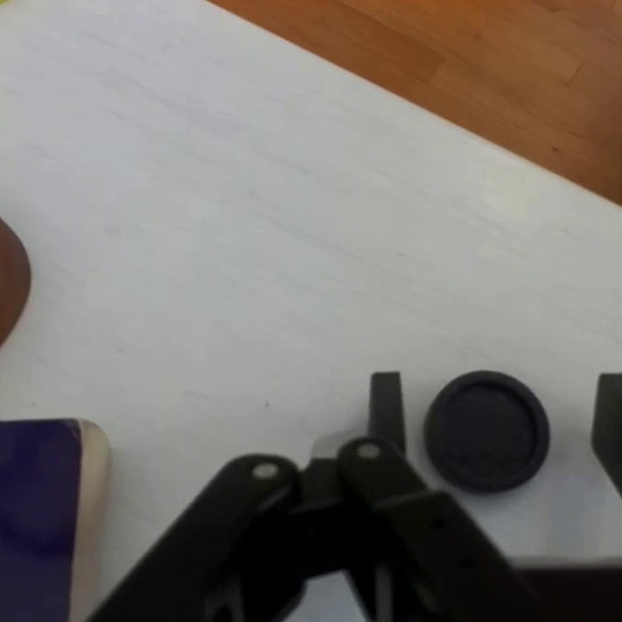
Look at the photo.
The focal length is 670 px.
* **the chip aperture needed:** 3.2 cm
